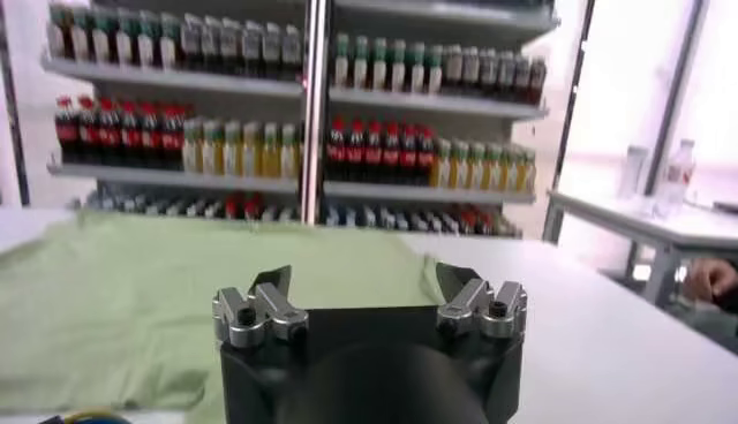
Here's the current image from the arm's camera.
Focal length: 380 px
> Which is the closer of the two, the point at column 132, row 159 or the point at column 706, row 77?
The point at column 132, row 159.
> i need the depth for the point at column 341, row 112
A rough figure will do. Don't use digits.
One hundred sixty-six centimetres.
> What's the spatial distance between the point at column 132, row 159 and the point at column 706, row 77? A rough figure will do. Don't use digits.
Two hundred eighty-seven centimetres.
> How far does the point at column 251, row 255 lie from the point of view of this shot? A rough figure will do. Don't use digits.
Fifty-five centimetres.
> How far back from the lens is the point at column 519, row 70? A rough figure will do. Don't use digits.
One hundred forty-nine centimetres.
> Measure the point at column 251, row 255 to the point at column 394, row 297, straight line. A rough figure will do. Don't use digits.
Twenty-two centimetres.
